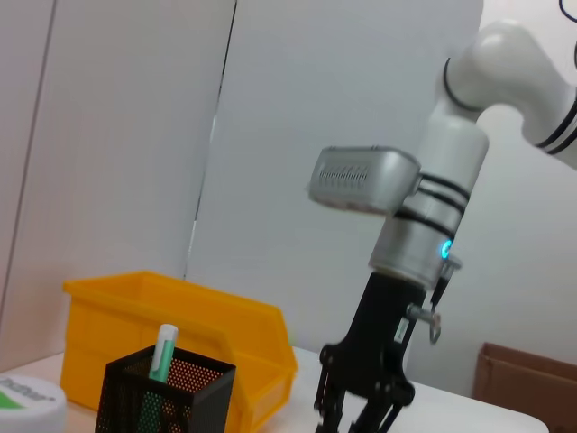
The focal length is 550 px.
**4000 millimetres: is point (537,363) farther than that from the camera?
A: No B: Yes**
A

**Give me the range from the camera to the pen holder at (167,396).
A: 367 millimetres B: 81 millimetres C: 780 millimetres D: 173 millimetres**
A

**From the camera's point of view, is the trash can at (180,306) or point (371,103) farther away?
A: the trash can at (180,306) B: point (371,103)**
B

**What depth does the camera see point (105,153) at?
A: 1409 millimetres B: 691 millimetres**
B

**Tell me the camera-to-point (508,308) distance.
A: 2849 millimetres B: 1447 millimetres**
A

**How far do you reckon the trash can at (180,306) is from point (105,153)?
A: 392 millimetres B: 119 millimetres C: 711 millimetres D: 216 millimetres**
D

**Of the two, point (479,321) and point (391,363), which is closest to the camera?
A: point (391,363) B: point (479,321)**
A

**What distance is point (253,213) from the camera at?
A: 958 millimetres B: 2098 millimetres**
A

